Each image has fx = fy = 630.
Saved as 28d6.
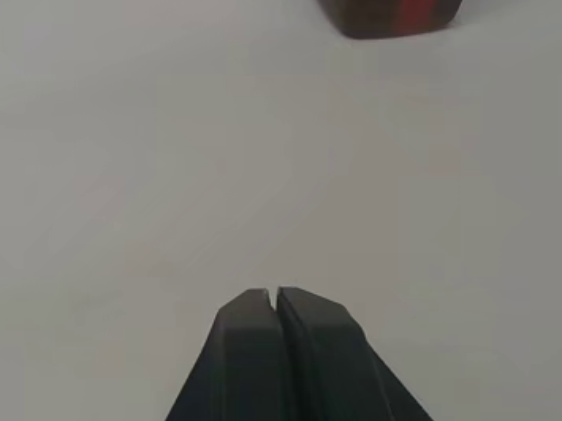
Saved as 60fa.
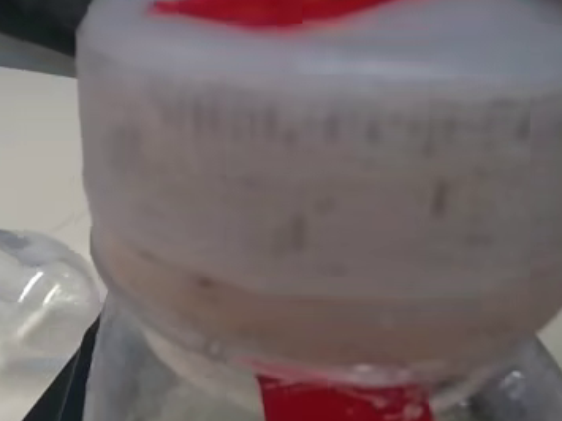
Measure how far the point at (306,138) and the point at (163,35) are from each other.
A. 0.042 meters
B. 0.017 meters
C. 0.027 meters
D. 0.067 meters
B
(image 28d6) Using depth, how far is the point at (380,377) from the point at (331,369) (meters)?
0.006 meters.
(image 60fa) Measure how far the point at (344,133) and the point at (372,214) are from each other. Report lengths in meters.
0.009 meters.
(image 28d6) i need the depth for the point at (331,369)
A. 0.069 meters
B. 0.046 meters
A
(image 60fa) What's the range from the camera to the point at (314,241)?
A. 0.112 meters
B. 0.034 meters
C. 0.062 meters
C
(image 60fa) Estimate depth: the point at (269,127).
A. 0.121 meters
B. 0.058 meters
B
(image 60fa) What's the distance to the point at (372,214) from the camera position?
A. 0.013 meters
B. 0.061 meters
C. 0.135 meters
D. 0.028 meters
B
